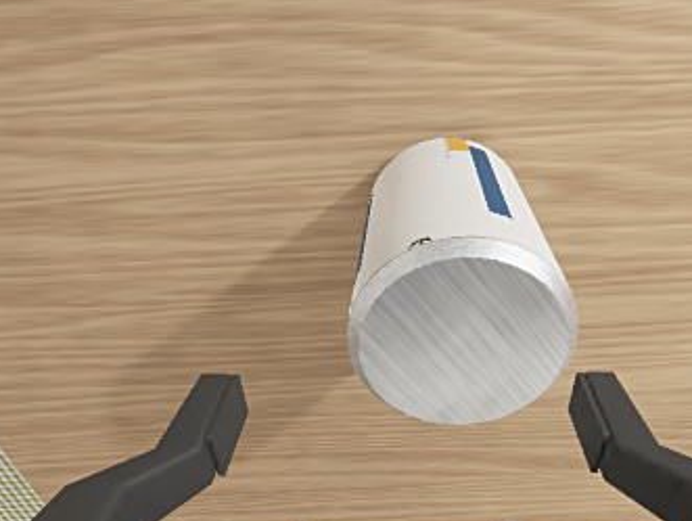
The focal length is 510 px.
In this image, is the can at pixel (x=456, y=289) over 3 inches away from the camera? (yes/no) Yes
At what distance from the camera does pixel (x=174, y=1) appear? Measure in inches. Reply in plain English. About 8.9 inches from the camera.
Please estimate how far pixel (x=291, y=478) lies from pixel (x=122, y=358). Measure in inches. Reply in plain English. They're about 5.5 inches apart.
